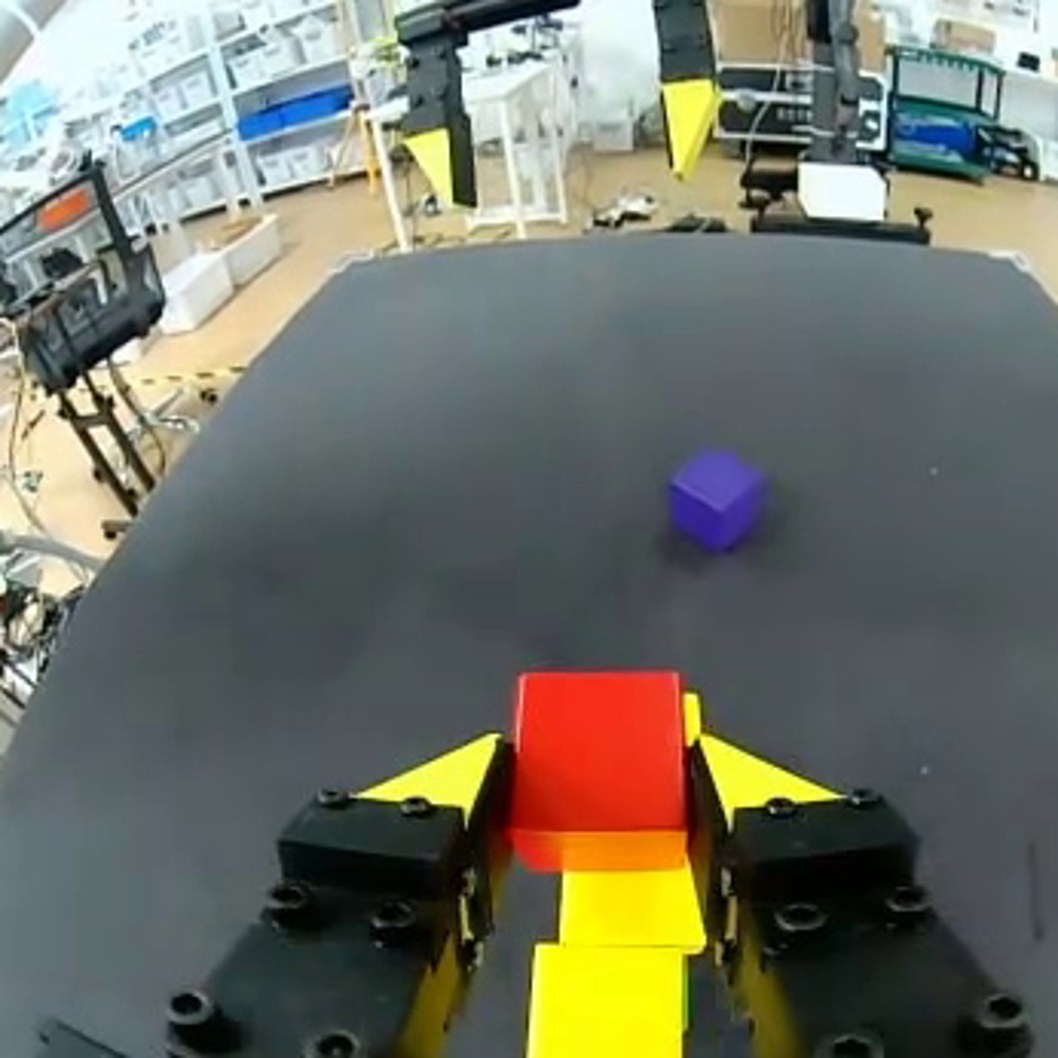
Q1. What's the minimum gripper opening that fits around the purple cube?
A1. 4.2 cm

